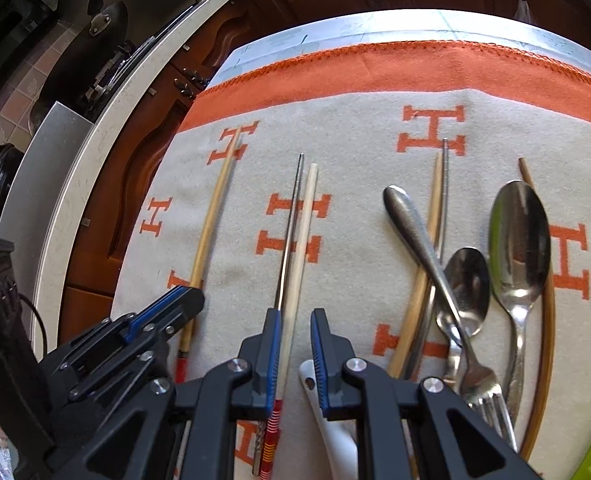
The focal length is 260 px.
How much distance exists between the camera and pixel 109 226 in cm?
30.2

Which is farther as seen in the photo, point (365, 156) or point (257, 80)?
point (257, 80)

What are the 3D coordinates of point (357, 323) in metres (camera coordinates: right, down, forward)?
(0.032, 0.043, 0.125)

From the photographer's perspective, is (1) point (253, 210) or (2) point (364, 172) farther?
(1) point (253, 210)

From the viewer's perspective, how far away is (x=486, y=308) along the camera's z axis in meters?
0.093

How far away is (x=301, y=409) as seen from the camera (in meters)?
0.120

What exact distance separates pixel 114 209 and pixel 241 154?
24.4cm

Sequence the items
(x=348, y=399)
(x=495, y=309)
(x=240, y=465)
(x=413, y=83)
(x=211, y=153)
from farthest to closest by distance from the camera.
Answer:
1. (x=211, y=153)
2. (x=413, y=83)
3. (x=240, y=465)
4. (x=495, y=309)
5. (x=348, y=399)

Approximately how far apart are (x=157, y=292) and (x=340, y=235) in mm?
170

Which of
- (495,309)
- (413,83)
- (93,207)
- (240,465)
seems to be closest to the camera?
(495,309)

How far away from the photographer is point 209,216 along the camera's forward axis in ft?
0.645

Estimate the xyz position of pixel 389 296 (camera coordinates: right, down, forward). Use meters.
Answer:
(0.048, 0.028, 0.122)

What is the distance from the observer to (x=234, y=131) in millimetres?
229

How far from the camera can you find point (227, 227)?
18.7cm

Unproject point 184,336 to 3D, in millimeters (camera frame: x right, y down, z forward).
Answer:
(-85, 73, 170)

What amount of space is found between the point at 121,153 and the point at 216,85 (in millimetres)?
173

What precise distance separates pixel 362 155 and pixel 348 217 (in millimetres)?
45

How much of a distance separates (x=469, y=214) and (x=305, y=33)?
316 millimetres

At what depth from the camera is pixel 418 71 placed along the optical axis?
0.520 feet

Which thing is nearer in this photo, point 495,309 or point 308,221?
point 495,309

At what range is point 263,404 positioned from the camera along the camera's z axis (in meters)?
0.065

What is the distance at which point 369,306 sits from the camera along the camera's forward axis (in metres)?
0.125

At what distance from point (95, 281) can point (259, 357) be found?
344 millimetres
